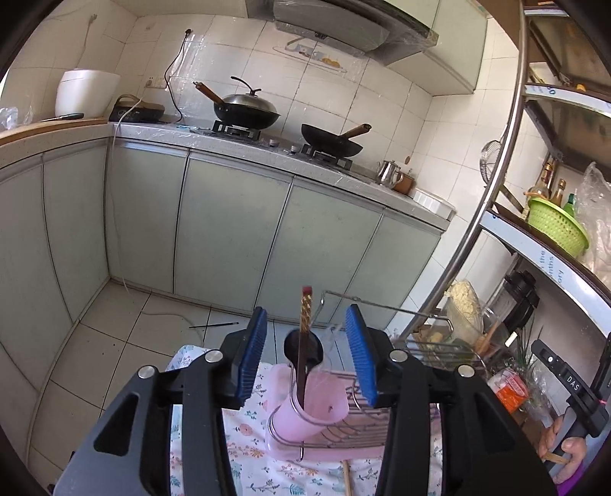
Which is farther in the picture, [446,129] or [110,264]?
[446,129]

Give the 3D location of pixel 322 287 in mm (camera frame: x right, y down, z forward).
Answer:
(73, 162, 1061)

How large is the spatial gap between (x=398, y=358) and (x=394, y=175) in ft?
4.116

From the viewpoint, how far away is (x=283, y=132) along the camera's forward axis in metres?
1.214

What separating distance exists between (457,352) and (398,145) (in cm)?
129.9

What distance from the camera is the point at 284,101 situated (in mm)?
1122

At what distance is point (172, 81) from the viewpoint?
92.5 cm

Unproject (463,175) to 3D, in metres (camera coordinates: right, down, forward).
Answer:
(0.779, -0.379, 0.928)

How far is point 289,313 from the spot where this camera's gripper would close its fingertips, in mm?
1025

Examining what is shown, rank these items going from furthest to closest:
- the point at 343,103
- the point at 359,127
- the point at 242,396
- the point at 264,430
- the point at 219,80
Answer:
the point at 343,103 → the point at 219,80 → the point at 359,127 → the point at 264,430 → the point at 242,396

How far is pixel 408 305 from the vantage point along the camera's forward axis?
1160mm

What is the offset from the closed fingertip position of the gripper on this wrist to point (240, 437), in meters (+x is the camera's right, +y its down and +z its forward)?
(-0.094, 0.231, 0.118)

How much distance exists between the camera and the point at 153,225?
31.20 inches

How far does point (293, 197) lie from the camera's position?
33.09 inches

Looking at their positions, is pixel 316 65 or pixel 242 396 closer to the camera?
pixel 242 396

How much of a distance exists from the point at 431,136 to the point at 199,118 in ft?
4.562

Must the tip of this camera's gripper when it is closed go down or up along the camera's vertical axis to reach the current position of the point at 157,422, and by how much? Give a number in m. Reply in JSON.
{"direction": "down", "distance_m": 0.018}

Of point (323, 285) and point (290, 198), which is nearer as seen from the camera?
point (290, 198)

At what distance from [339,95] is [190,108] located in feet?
2.841

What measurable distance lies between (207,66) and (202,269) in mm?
1130

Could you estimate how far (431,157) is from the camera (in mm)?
1178

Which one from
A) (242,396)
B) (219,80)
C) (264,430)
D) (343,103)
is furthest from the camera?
(343,103)

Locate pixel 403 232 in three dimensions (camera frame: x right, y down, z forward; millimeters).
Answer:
(433, -85, 983)

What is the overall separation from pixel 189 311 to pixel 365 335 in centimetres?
109.9

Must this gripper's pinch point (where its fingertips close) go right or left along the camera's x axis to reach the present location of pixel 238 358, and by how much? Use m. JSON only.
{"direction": "left", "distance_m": 0.024}

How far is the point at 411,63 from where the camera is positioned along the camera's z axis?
2.915 feet

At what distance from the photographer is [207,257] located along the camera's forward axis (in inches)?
35.53
